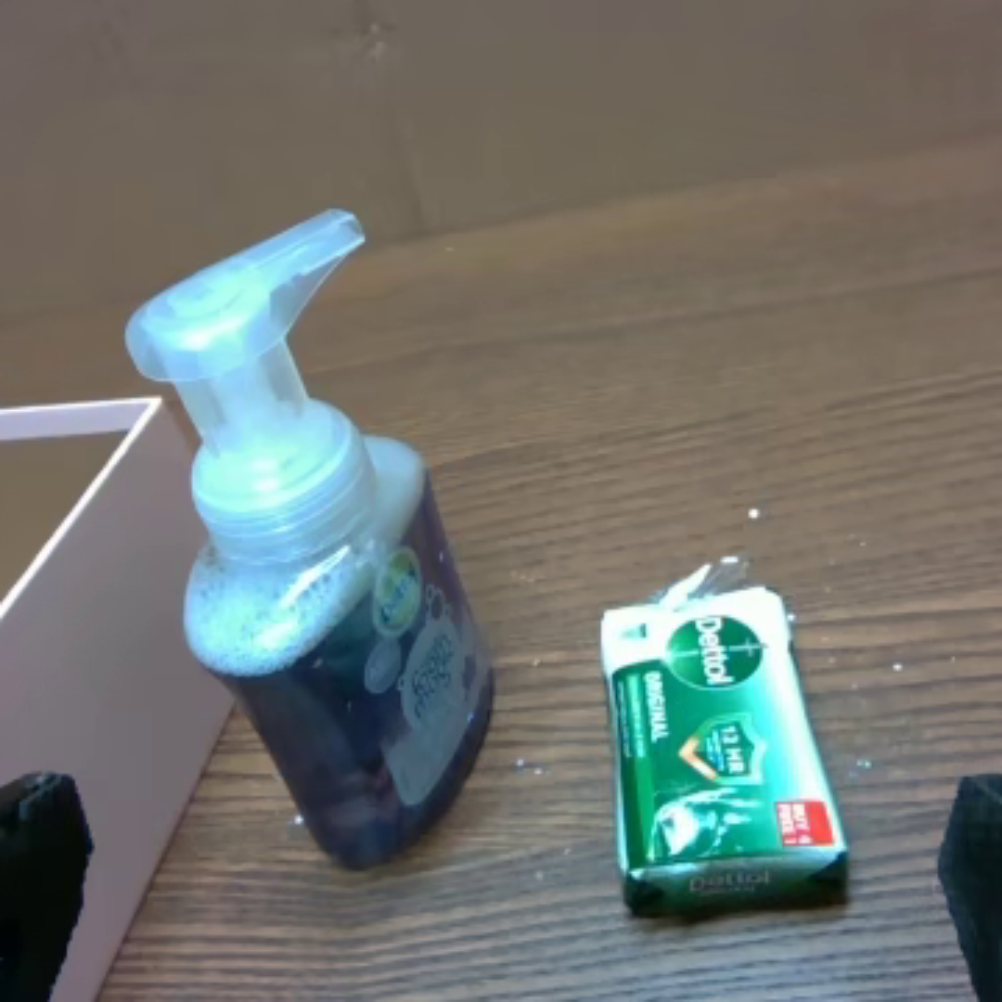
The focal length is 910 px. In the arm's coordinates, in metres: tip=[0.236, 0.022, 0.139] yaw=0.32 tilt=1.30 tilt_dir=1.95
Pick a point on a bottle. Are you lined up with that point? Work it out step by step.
Bottle: pixel (332, 630)
Where the gripper would land, going straight down: below the image
Gap right in the image ≈ -0.054 m
Gap up in the image ≈ 0.092 m
Image right, in the arm's axes = (cos(yaw), sin(yaw)) = (cos(0.32), sin(0.32)) = (0.949, 0.315)
Image up, in the arm's axes = (-sin(yaw), cos(yaw)) = (-0.315, 0.949)
Move = gap right * image right + gap up * image up = -0.054 * (0.949, 0.315) + 0.092 * (-0.315, 0.949) = (-0.080, 0.070) m
Target = tip + move = (0.236, 0.022) + (-0.080, 0.070) = (0.156, 0.092) m
Distance to move = sqrt((-0.080)^2 + 0.070^2) = 0.106 m
Lined up (within 0.02 m)? 0.106 >= 0.02, so no
